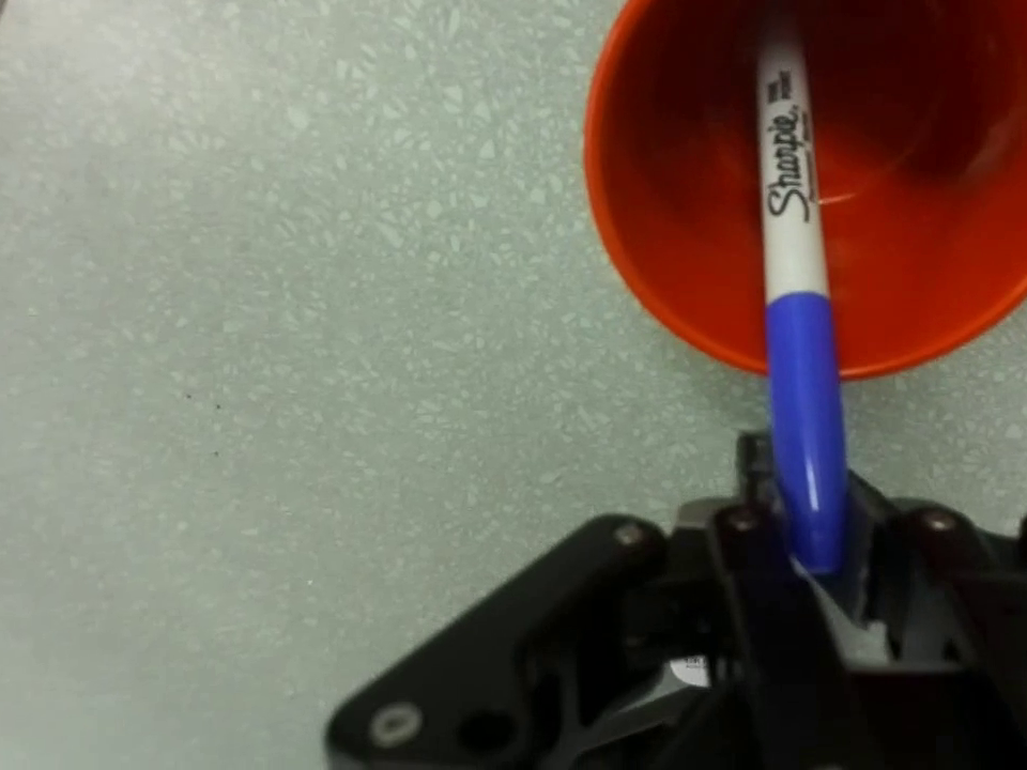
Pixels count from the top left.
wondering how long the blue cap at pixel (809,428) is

0.056 meters

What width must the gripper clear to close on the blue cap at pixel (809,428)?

0.014 meters

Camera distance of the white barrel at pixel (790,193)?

0.168 meters

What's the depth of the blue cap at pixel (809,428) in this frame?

0.150 meters

